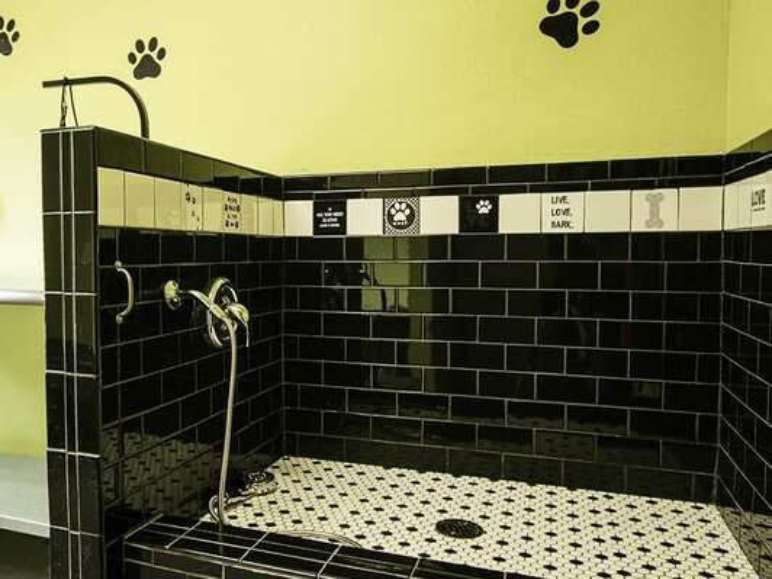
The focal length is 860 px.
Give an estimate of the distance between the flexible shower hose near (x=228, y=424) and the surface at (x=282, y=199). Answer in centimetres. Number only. 76
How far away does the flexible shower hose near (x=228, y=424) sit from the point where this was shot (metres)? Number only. 1.92
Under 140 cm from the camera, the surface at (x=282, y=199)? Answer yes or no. no
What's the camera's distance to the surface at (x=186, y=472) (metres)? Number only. 1.94
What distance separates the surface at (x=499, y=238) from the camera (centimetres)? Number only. 222
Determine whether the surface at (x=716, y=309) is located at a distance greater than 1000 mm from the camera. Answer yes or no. yes
